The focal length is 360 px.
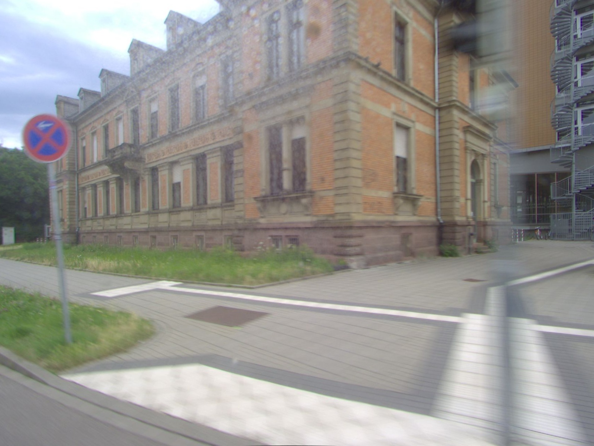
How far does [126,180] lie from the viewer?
2506cm

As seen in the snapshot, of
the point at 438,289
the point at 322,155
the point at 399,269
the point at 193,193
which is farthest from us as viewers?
the point at 193,193

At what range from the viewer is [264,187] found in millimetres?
14508

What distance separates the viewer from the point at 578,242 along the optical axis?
87.5 ft

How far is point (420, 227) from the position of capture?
15295 millimetres

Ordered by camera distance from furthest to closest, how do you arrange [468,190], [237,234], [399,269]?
[468,190] > [237,234] > [399,269]

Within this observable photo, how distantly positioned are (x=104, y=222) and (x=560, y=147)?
123 ft

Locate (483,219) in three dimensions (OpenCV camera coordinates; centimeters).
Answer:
(971, -15, 1921)

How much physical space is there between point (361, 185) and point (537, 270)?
6.13m

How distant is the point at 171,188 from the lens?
70.1ft

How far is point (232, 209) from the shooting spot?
678 inches

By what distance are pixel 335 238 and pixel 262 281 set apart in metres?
3.83

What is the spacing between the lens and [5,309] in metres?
6.30

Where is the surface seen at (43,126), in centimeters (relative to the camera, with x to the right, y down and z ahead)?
(-318, -116, 453)

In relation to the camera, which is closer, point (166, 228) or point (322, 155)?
point (322, 155)

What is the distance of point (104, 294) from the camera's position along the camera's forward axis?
322 inches

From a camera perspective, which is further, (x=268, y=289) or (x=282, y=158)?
(x=282, y=158)

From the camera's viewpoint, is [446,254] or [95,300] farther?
[446,254]

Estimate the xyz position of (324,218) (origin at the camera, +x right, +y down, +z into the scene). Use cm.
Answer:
(93, -13, 1236)

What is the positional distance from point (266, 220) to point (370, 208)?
414 centimetres

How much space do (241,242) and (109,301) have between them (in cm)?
816

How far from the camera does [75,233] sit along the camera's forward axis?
104 feet

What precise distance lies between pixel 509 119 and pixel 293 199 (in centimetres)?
1095
